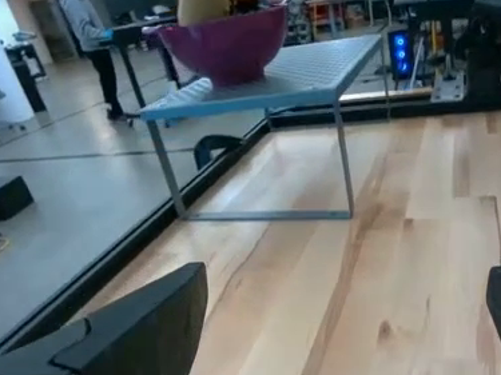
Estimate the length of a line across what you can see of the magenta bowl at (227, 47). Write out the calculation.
Physical span ≈ 8.6 cm
Opposite edges: (221, 19), (233, 85)
Span in the image = √((233 − 221)² + (85 − 19)²) = 67 px
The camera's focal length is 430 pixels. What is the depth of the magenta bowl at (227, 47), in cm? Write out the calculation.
Depth = focal length × physical span ÷ span in the image = 430 × 8.6 ÷ 67 = 55.2 cm
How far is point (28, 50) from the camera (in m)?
3.839
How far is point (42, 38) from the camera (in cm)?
412.2
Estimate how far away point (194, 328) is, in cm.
9.7
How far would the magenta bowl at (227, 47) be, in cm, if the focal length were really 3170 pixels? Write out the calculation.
Depth = focal length × physical span ÷ span in the image = 3170 × 8.6 ÷ 67 = 406.9 cm
